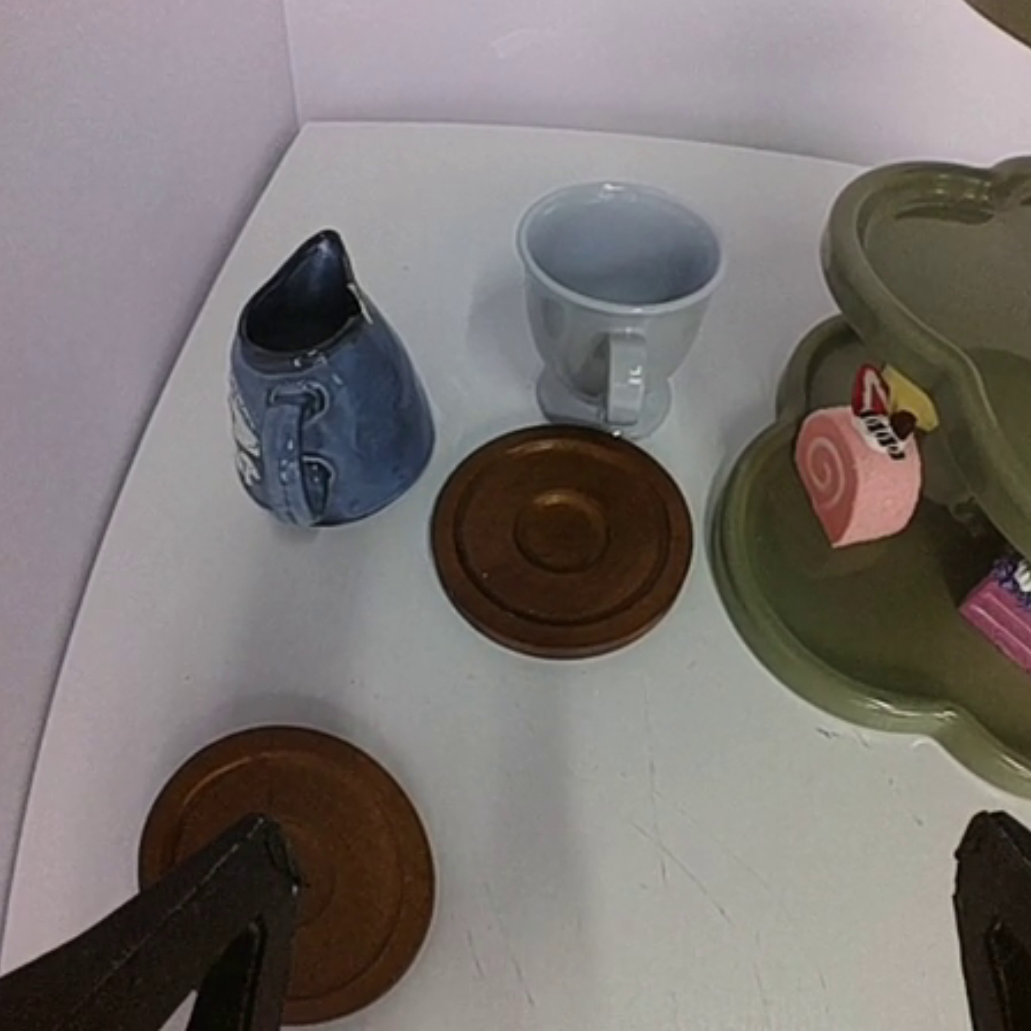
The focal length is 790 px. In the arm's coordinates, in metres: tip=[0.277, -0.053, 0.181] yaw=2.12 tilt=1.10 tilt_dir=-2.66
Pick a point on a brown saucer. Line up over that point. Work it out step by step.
Brown saucer: at (564, 537)
Going straight down, the gripper lands at: (558, 938)
Error right in the picture ≈ -0.005 m
Error up in the picture ≈ 0.161 m
Picture right, in the arm's axes = (cos(yaw), sin(yaw)) = (cos(2.12), sin(2.12)) = (-0.522, 0.853)
Picture up, in the arm's axes = (-sin(yaw), cos(yaw)) = (-0.853, -0.522)
Move = error right × picture right + error up × picture up = -0.005 × (-0.522, 0.853) + 0.161 × (-0.853, -0.522) = (-0.135, -0.088) m
New position = tip + move = (0.277, -0.053) + (-0.135, -0.088) = (0.142, -0.141) m
Distance to move = √((-0.135)² + (-0.088)²) = 0.161 m
Lined up to begin with (within 0.02 m)? 0.161 ≥ 0.02, so no
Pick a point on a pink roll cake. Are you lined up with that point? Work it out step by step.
Pink roll cake: at (854, 466)
Going straight down, the gripper lands at: (558, 938)
Error right in the picture ≈ 0.109 m
Error up in the picture ≈ 0.177 m
Picture right, in the arm's axes = (cos(yaw), sin(yaw)) = (cos(2.12), sin(2.12)) = (-0.522, 0.853)
Picture up, in the arm's axes = (-sin(yaw), cos(yaw)) = (-0.853, -0.522)
Move = error right × picture right + error up × picture up = 0.109 × (-0.522, 0.853) + 0.177 × (-0.853, -0.522) = (-0.208, 0.001) m
New position = tip + move = (0.277, -0.053) + (-0.208, 0.001) = (0.069, -0.052) m
Distance to move = √((-0.208)² + 0.001²) = 0.208 m
Lined up (within 0.02 m)? 0.208 ≥ 0.02, so no
